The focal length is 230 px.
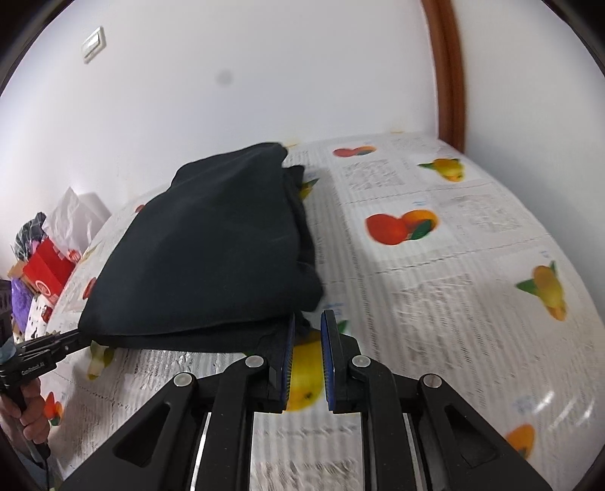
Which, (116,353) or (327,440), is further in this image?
(116,353)

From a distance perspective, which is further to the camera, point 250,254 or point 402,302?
point 402,302

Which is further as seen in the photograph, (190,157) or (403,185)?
(190,157)

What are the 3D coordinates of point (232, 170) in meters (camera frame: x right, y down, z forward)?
(-0.084, -0.103, 0.247)

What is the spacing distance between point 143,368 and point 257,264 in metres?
0.165

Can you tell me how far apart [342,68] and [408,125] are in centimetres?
21.6

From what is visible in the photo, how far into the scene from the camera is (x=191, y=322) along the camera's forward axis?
0.132m

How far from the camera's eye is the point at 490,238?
7.59 inches

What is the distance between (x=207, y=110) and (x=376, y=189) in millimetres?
431

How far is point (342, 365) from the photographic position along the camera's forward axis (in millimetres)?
76

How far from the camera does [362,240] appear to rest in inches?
9.11

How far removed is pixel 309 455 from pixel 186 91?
0.644 meters

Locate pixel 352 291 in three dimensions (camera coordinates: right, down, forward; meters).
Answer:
(0.039, 0.027, 0.191)

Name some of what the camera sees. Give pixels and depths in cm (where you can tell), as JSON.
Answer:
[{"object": "garment", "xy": [212, 249], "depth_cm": 15.9}, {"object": "wall switch", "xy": [93, 44]}]

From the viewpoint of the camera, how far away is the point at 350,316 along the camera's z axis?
175 mm

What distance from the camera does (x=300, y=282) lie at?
12.3cm

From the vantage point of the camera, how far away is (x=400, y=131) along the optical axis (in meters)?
0.480

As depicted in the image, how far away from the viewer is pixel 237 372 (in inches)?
2.70
